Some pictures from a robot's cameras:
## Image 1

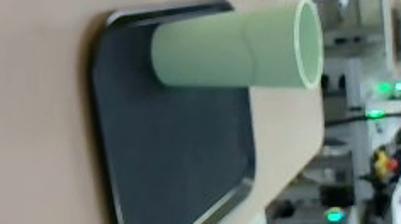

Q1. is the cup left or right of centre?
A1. Right

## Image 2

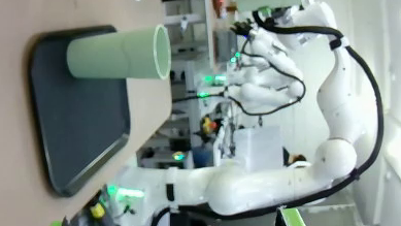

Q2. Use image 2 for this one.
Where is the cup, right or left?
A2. Left

